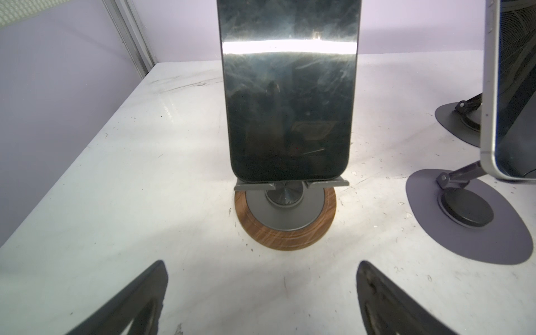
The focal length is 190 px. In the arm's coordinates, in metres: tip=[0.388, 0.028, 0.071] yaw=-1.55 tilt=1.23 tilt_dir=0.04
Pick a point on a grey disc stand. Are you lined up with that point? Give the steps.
Grey disc stand: pixel (469, 231)
Going straight down, the gripper lands at: (267, 298)
Gap right in the image ≈ 0.164 m
Gap up in the image ≈ 0.038 m
Image right, in the arm's axes = (cos(yaw), sin(yaw)) = (cos(-1.55), sin(-1.55)) = (0.021, -1.000)
Image up, in the arm's axes = (-sin(yaw), cos(yaw)) = (1.000, 0.021)
Move = gap right · image right + gap up · image up = 0.164 · (0.021, -1.000) + 0.038 · (1.000, 0.021) = (0.041, -0.163) m
Goal = tip + move = (0.388, 0.028) + (0.041, -0.163) = (0.429, -0.135) m
Length of the move = √(0.041² + (-0.163)²) = 0.168 m
Lined up (within 0.02 m)? 0.168 ≥ 0.02, so no
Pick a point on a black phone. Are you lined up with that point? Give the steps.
Black phone: pixel (290, 95)
Going straight down, the gripper lands at: (267, 298)
Gap right in the image ≈ 0.019 m
Gap up in the image ≈ 0.070 m
Image right, in the arm's axes = (cos(yaw), sin(yaw)) = (cos(-1.55), sin(-1.55)) = (0.021, -1.000)
Image up, in the arm's axes = (-sin(yaw), cos(yaw)) = (1.000, 0.021)
Move = gap right · image right + gap up · image up = 0.019 · (0.021, -1.000) + 0.070 · (1.000, 0.021) = (0.070, -0.018) m
Goal = tip + move = (0.388, 0.028) + (0.070, -0.018) = (0.458, 0.010) m
Length of the move = √(0.070² + (-0.018)²) = 0.072 m
Lined up (within 0.02 m)? 0.072 ≥ 0.02, so no
